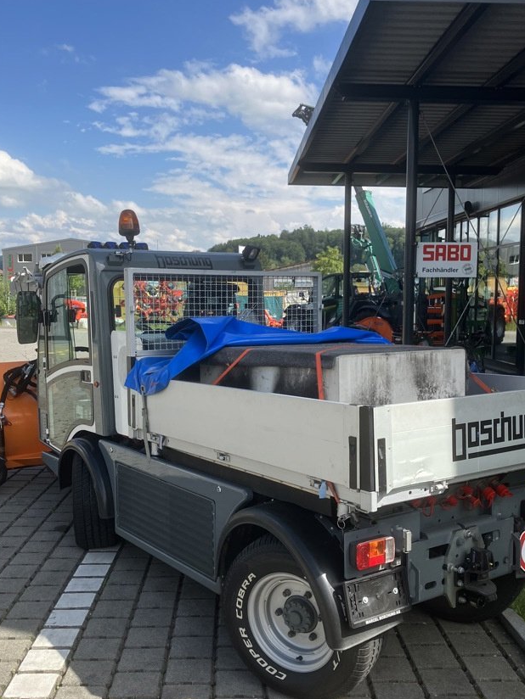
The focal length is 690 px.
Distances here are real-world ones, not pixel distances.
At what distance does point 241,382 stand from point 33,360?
3706 millimetres

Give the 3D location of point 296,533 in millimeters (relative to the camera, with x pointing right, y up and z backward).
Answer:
(151, -830, -3094)

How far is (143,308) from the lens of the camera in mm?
4636

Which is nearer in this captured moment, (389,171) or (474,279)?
(389,171)

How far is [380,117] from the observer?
1042 centimetres

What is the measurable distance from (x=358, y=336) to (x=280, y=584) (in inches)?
67.2

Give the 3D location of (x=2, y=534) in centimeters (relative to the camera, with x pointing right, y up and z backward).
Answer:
(-215, -153, -561)

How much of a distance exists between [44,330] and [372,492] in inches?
161

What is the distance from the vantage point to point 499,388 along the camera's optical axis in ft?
13.4

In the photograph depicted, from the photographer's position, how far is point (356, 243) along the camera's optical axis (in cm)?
2124

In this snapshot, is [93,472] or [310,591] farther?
[93,472]

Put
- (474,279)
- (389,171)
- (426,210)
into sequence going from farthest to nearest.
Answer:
(426,210) → (474,279) → (389,171)

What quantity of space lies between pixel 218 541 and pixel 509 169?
12.1 m

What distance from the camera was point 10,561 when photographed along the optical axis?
501cm

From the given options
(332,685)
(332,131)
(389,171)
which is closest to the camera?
(332,685)

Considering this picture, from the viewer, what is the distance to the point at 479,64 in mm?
8221

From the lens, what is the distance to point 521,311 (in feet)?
45.0

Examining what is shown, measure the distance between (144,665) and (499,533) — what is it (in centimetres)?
196

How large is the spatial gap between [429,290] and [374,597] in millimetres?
15295

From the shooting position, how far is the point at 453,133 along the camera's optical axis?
1133 cm

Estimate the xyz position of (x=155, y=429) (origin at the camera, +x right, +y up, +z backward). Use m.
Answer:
(-0.65, -0.48, -4.12)

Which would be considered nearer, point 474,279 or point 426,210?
point 474,279

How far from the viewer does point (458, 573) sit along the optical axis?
3317 mm
